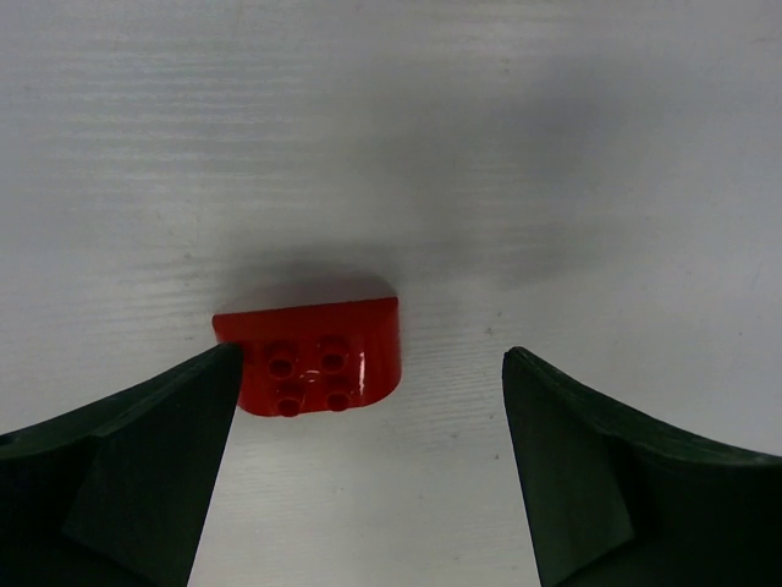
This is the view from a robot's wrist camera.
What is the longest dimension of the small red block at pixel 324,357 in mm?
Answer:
It measures roughly 51 mm.
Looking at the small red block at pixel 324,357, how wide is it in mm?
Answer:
Roughly 35 mm.
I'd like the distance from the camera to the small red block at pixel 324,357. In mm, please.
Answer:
About 151 mm from the camera.
